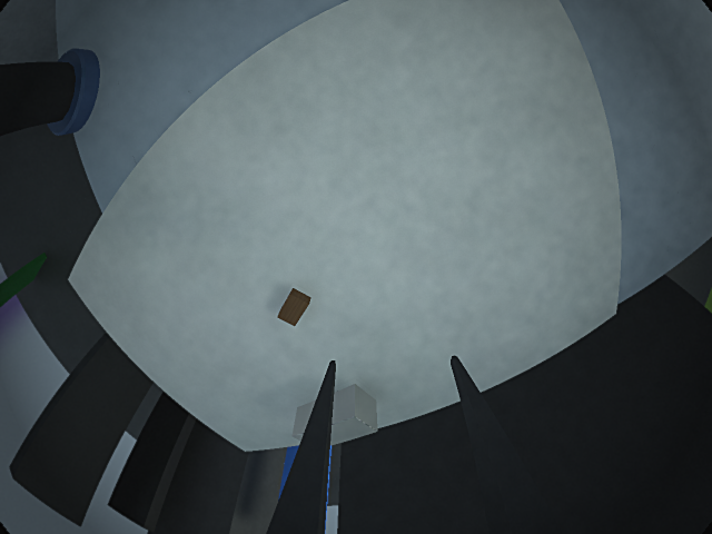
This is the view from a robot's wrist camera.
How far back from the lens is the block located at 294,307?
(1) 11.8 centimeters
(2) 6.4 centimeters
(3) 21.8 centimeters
3

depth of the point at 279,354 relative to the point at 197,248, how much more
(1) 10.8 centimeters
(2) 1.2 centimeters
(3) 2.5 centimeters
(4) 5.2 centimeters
4

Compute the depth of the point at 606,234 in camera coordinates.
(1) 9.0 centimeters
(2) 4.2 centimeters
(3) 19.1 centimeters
3

